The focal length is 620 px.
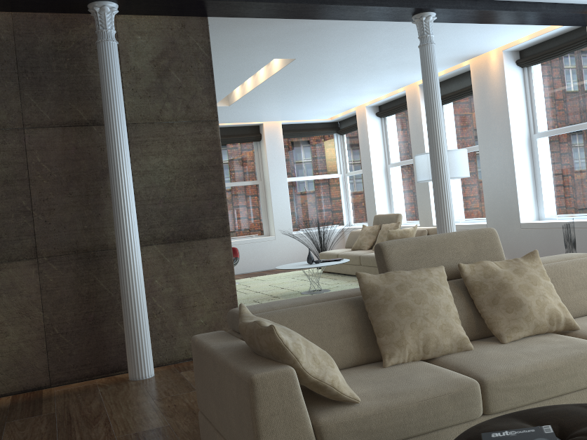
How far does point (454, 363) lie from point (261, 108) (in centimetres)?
850

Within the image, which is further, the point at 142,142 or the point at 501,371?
the point at 142,142

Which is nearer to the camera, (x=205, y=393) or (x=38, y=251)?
(x=205, y=393)

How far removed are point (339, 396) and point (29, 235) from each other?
3.30m

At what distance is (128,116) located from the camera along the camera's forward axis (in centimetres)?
510

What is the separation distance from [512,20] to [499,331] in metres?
4.39

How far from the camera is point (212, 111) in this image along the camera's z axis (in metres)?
5.36

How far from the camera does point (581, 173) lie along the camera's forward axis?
25.1 feet

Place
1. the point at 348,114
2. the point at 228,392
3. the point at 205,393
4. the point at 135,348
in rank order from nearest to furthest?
the point at 228,392
the point at 205,393
the point at 135,348
the point at 348,114

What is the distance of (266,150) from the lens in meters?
12.7

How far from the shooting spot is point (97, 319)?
4.98 metres

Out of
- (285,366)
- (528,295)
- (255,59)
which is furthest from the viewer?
(255,59)

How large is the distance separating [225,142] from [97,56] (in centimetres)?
762

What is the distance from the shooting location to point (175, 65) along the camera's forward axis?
5.25 m

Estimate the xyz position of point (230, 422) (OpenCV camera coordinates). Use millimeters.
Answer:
(-256, 821, 2550)

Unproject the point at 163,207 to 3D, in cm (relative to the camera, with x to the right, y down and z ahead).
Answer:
(-108, -11, 519)

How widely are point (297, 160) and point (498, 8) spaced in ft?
25.1

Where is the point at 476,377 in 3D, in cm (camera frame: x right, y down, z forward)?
(78, 68, 266)

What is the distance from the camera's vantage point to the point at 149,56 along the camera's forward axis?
5.17 m

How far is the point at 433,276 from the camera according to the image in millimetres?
3181

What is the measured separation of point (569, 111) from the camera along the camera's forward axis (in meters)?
7.76

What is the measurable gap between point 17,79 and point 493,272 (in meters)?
3.77

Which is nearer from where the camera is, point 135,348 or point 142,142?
point 135,348
